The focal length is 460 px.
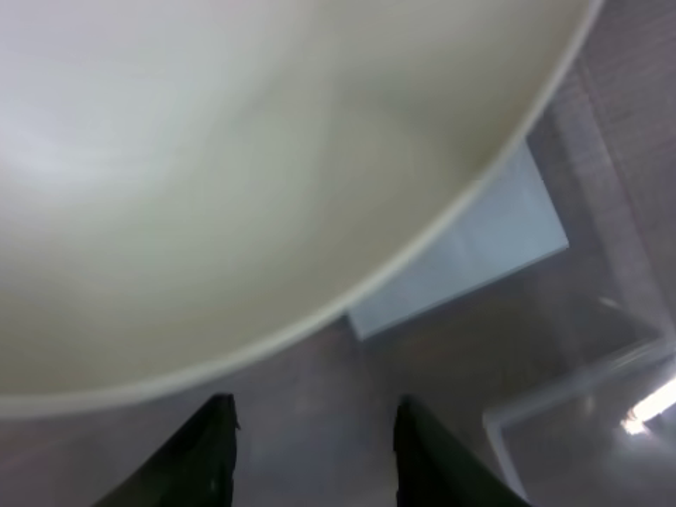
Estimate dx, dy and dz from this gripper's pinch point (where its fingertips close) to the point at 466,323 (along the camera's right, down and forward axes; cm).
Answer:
(4.7, -1.1, 5.7)

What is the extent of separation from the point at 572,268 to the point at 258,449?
0.121 m

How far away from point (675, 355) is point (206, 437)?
0.526 feet

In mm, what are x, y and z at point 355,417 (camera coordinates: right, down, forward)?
(6, 55, 154)

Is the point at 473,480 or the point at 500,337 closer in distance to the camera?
the point at 473,480

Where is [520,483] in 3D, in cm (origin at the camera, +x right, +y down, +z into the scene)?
(6.2, 7.9, 15.8)

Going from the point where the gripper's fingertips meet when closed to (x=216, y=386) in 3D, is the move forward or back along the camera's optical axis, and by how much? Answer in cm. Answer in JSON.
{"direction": "forward", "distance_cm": 5.5}

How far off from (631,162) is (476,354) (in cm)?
8.1

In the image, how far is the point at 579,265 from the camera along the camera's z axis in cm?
15.3

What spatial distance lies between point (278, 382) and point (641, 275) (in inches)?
4.98

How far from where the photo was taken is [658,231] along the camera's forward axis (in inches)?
6.10

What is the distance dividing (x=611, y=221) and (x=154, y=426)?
0.167 m

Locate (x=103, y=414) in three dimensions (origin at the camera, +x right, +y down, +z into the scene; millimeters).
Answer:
(-79, 54, 149)

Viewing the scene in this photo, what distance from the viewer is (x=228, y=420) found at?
8.9 centimetres

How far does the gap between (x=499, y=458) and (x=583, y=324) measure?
5.3cm

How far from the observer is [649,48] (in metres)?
0.151

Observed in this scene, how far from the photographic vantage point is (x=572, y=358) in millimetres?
155

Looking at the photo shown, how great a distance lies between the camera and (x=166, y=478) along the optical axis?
0.060 metres

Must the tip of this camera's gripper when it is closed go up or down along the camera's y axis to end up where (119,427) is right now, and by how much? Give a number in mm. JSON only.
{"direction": "down", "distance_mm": 24}

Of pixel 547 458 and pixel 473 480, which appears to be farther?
pixel 547 458

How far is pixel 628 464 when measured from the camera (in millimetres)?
159

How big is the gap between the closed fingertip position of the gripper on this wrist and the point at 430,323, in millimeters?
67

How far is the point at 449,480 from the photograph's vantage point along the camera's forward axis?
0.061m

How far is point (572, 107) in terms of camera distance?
15.0 centimetres
